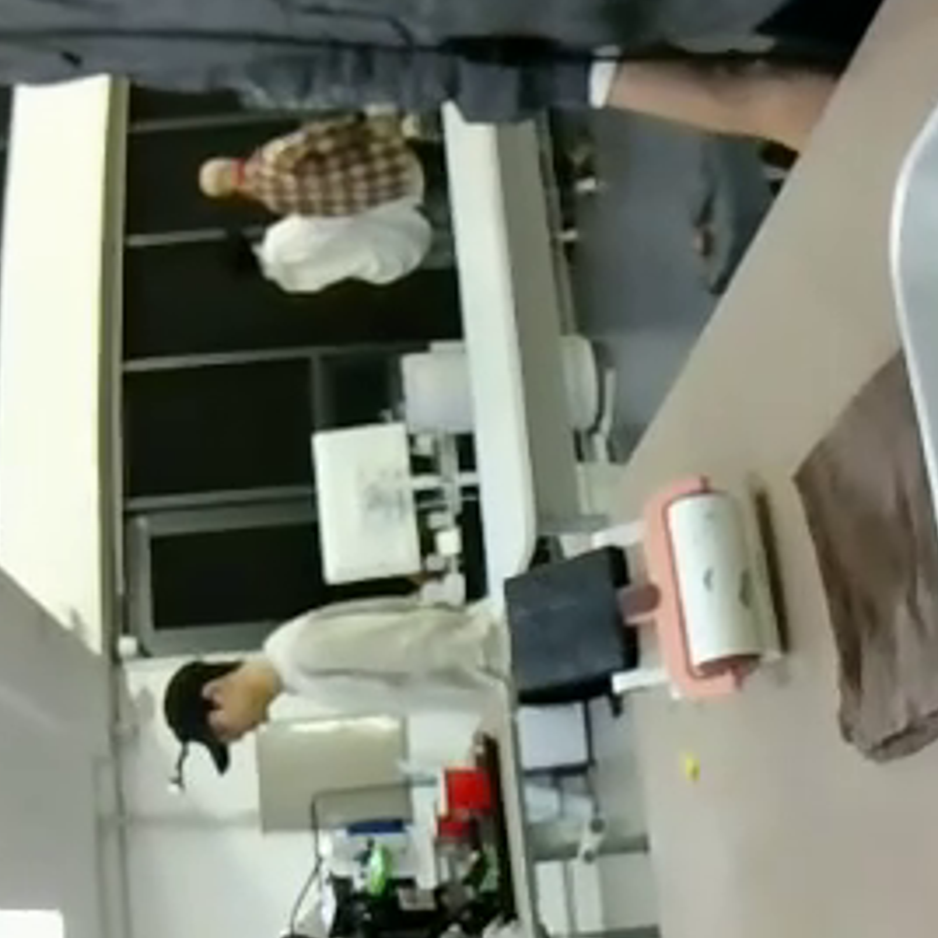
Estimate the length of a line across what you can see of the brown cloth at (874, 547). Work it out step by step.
Actual span ≈ 16.9 cm
Endpoints: (848, 407), (912, 751)
Apparent span = √((912 − 848)² + (751 − 407)²) = 350 px
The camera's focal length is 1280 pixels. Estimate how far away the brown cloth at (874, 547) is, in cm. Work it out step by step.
Depth = focal length × actual span / apparent span = 1280 × 16.9 / 350 = 61.8 cm
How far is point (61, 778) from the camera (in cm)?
530.0
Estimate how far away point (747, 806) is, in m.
0.856
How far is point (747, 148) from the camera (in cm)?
225.7
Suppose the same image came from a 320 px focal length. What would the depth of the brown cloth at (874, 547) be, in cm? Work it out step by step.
Depth = focal length × actual span / apparent span = 320 × 16.9 / 350 = 15.5 cm
